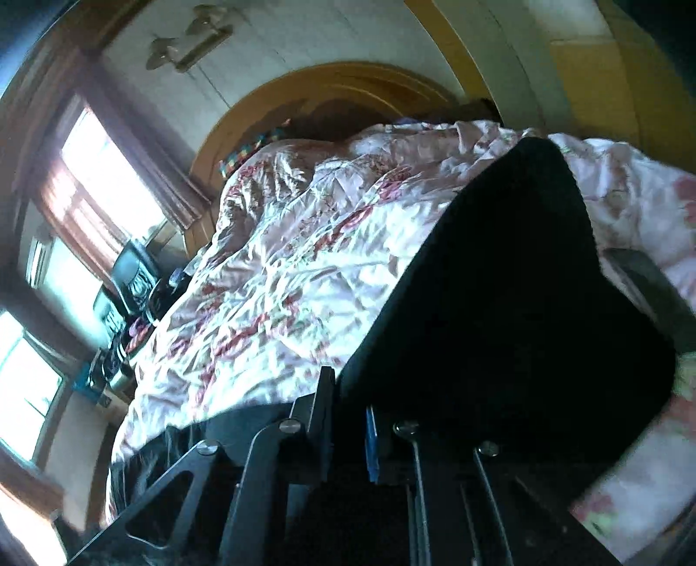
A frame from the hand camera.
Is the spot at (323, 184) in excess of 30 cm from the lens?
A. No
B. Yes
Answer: B.
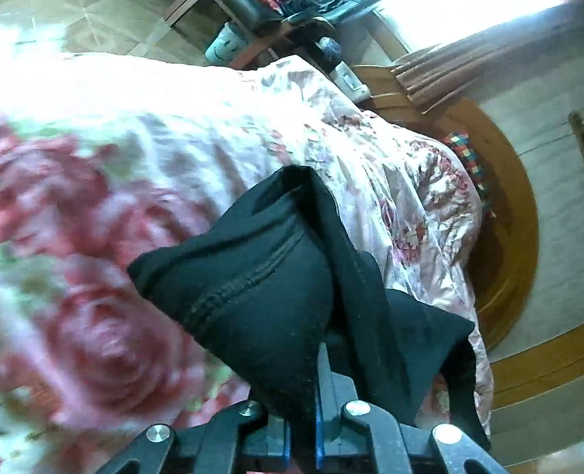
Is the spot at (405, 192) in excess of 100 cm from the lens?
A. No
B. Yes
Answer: A.
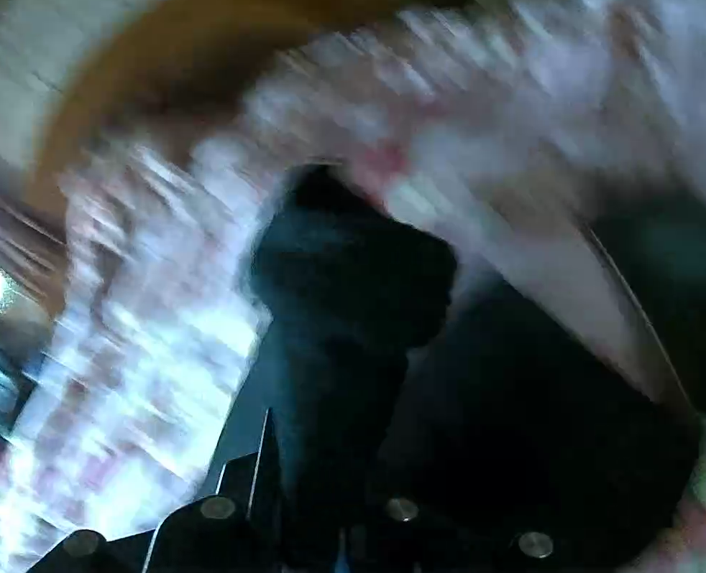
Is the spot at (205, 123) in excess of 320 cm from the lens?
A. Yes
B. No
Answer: B.
